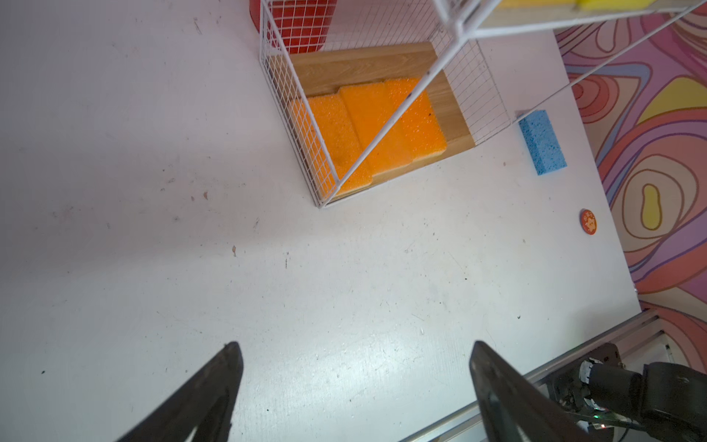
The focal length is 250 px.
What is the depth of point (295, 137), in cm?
31.2
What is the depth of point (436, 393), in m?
0.321
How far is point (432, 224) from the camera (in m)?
0.372
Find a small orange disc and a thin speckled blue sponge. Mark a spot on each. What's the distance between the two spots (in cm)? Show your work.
Small orange disc: pixel (587, 220), depth: about 51.6 cm
Thin speckled blue sponge: pixel (536, 127), depth: about 49.5 cm
Difference in the image plane: about 21.2 cm
Depth difference = 51.6 - 49.5 = 2.1 cm
Total distance = sqrt(difference in the image plane^2 + depth difference^2) = sqrt(21.2^2 + 2.1^2) = 21.3 cm
